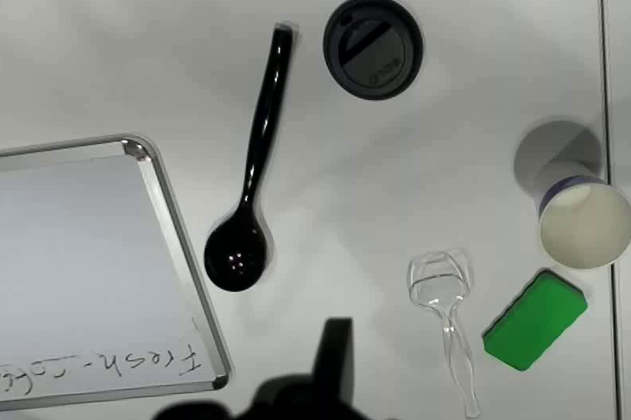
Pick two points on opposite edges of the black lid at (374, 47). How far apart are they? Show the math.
Physical span ≈ 8.1 cm
Opposite edges: (323, 47), (422, 47)
Apparent span = 422 − 323 = 99 px
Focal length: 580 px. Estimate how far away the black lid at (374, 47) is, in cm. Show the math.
Depth = focal length × physical span / apparent span = 580 × 8.1 / 99 = 47.5 cm
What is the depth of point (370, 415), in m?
0.677
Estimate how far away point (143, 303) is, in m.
0.598
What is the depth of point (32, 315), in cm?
60.5
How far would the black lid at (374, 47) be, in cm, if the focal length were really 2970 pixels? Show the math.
Depth = focal length × physical span / apparent span = 2970 × 8.1 / 99 = 243.0 cm
